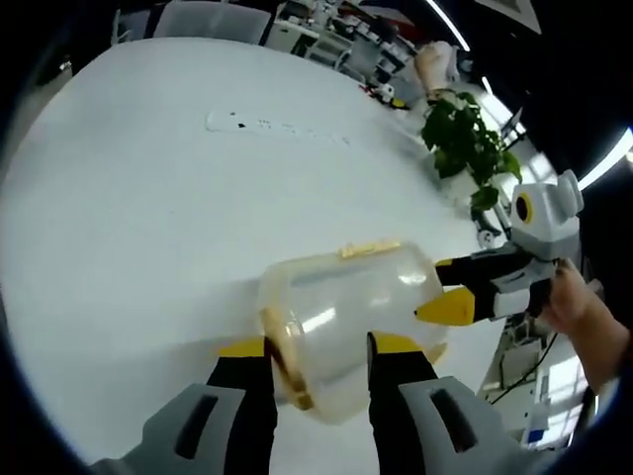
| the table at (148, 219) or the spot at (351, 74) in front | table at (148, 219) |
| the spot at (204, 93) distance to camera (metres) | 0.250 |
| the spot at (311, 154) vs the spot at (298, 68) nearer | spot at (311, 154) |
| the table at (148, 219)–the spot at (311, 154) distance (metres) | 0.237 |
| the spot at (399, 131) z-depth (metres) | 0.631 |
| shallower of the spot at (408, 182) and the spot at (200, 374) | spot at (200, 374) |
